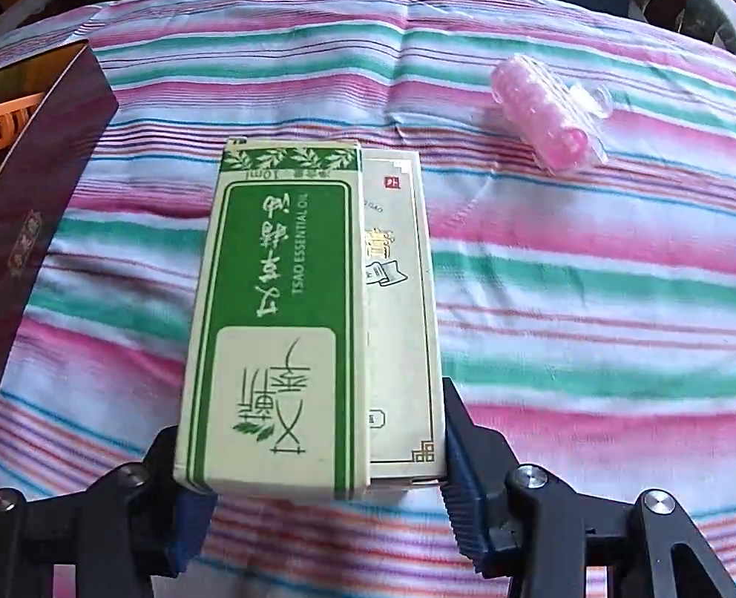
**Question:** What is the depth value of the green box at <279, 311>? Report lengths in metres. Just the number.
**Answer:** 0.087

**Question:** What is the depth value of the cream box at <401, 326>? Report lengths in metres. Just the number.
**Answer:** 0.104

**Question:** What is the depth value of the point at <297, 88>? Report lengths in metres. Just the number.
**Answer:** 0.239

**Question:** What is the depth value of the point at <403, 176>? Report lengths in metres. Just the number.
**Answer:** 0.125

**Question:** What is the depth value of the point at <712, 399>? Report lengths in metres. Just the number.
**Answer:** 0.139

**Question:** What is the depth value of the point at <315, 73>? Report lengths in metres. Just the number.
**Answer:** 0.243

